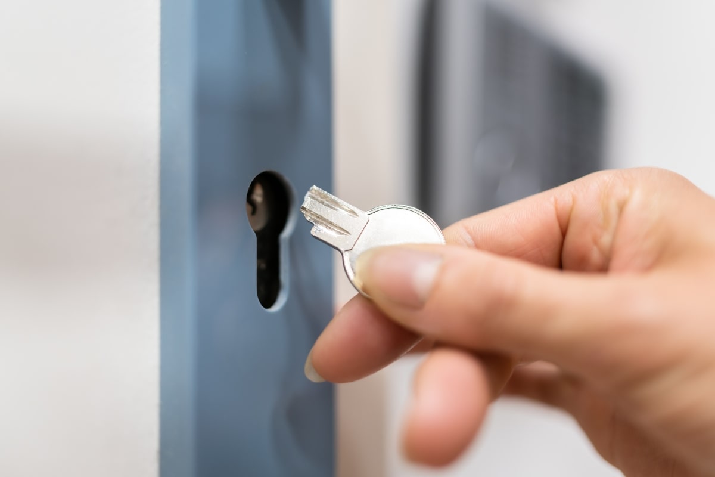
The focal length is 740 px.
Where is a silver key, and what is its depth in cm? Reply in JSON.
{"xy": [364, 226], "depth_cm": 16.7}
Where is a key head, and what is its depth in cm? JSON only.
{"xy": [391, 234], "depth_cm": 16.8}
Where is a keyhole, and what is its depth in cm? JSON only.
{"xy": [269, 232], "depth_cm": 18.8}
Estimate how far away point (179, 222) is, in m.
0.162
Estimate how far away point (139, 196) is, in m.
0.165
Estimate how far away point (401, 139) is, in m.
0.268
